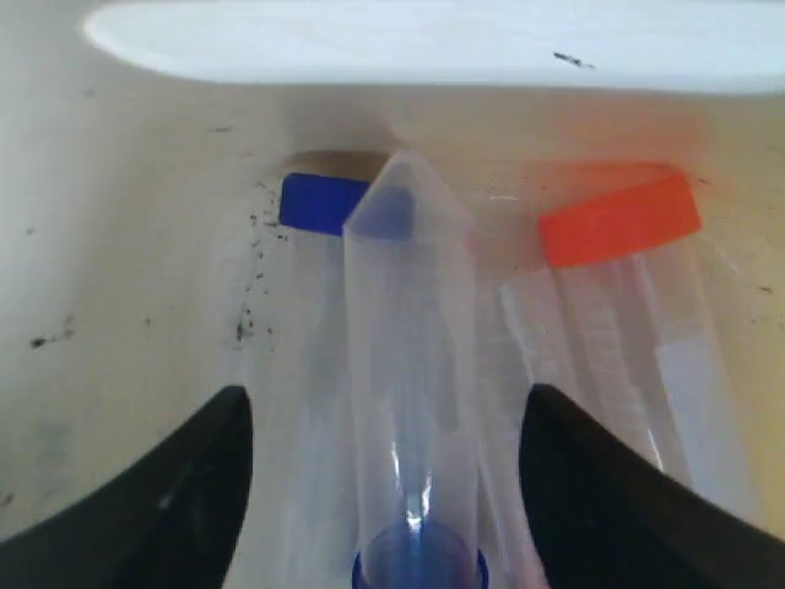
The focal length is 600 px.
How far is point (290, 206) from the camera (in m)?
0.158
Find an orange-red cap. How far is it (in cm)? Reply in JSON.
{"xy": [606, 233], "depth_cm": 15.0}
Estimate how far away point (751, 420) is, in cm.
14.4
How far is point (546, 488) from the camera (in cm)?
10.4
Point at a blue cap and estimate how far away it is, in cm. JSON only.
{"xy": [317, 203], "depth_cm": 15.5}
